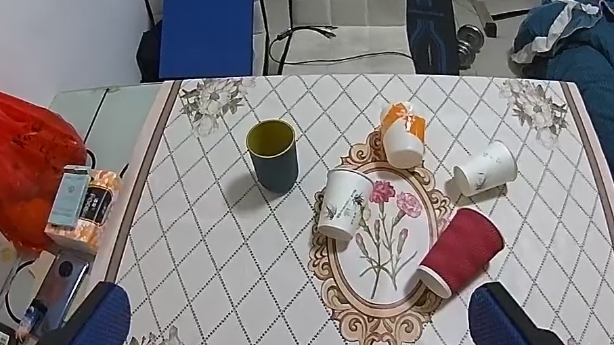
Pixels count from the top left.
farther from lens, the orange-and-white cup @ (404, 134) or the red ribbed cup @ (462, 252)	orange-and-white cup
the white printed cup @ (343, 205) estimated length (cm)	10.1
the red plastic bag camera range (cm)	55.7
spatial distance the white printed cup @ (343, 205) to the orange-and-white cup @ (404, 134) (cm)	15.6
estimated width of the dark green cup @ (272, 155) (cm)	6.6
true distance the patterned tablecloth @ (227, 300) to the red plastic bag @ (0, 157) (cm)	43.7
